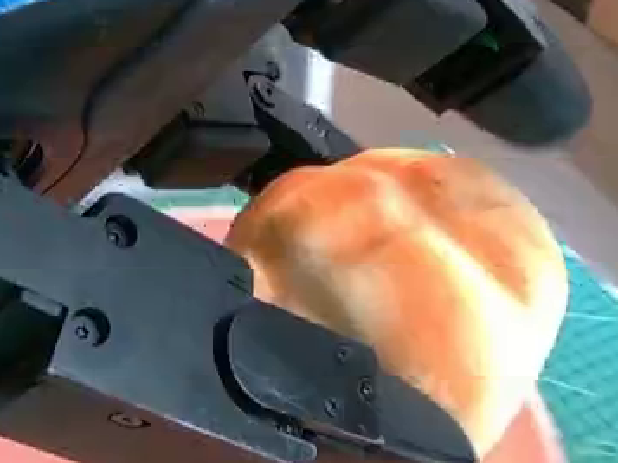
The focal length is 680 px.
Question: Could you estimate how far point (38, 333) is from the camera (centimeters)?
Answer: Approx. 6.8 cm.

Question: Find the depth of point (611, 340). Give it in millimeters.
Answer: Approx. 369 mm.

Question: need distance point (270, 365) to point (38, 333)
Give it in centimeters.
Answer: Approx. 2.7 cm.

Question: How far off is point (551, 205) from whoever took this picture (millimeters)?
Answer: Approx. 1625 mm.

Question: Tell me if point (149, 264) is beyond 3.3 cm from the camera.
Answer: Yes.

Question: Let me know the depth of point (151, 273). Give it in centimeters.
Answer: Approx. 7.6 cm.

